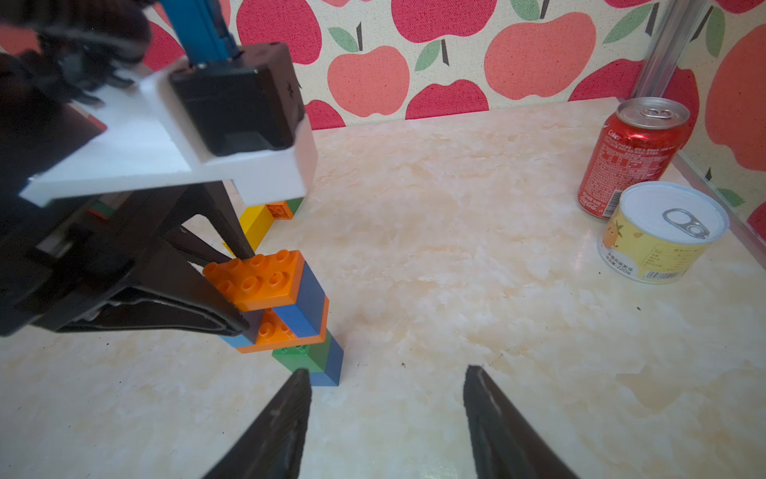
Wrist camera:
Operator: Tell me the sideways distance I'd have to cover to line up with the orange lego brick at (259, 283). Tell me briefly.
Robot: Looks like 0.074 m to the left.
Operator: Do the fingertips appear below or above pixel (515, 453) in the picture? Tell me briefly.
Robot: The fingertips appear above pixel (515, 453) in the picture.
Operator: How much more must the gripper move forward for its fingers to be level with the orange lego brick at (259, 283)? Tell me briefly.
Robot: The orange lego brick at (259, 283) is 0.063 m ahead.
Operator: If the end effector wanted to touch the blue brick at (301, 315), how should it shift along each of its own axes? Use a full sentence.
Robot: Go 0.052 m to the left, 0.028 m down and 0.063 m forward.
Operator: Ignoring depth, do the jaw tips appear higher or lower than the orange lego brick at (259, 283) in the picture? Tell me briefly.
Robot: In the picture, the jaw tips appear lower than the orange lego brick at (259, 283).
